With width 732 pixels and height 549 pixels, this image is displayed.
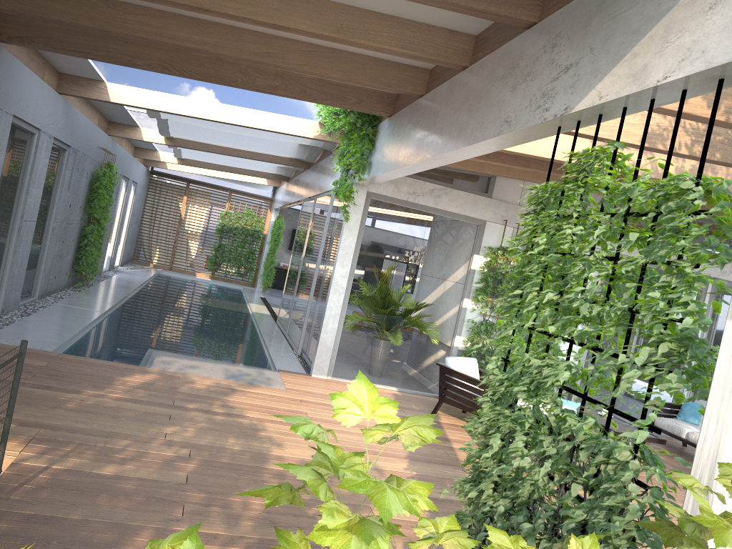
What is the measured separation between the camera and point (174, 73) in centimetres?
677

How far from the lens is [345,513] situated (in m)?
1.10

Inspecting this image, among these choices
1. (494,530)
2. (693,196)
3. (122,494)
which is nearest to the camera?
(494,530)

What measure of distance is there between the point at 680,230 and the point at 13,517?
11.5 ft

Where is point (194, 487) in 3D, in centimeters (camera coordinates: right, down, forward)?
(-114, 141, 421)

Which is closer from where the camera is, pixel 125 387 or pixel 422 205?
pixel 125 387

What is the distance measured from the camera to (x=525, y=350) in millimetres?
3492

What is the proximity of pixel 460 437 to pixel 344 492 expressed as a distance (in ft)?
8.93

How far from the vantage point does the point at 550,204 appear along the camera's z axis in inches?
136

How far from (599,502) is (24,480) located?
127 inches

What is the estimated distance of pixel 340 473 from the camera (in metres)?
1.15

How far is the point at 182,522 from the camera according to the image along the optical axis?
12.1 feet

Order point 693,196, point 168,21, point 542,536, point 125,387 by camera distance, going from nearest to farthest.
1. point 693,196
2. point 542,536
3. point 168,21
4. point 125,387

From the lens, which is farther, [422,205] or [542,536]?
[422,205]

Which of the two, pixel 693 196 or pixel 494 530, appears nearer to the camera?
pixel 494 530

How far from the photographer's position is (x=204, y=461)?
472 cm

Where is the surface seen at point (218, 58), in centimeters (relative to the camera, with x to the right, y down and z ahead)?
(-160, -234, 685)

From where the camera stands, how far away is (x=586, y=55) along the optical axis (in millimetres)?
3301

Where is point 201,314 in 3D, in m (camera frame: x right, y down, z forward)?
(-3.37, 0.82, 13.02)

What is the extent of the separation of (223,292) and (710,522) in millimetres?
17630

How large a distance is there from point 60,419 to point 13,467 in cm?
102

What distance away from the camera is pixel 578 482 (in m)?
2.69

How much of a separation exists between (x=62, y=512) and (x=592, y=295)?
3.02 metres
